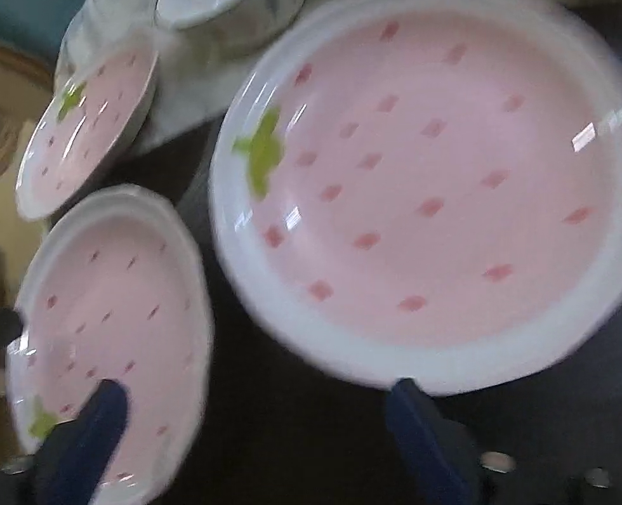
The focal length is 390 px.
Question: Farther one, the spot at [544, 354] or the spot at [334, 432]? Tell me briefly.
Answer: Farther: the spot at [334, 432]

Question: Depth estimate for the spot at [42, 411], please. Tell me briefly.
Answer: The spot at [42, 411] sits about 21.3 cm away.

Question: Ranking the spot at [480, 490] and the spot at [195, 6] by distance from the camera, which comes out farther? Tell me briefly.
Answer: It would be the spot at [195, 6].

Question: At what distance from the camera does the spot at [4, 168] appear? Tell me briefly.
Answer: 161.6 cm.

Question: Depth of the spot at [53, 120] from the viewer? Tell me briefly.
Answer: 33.6 cm, roughly.

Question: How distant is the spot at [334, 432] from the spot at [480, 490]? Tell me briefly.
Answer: My estimate is 10.7 cm.

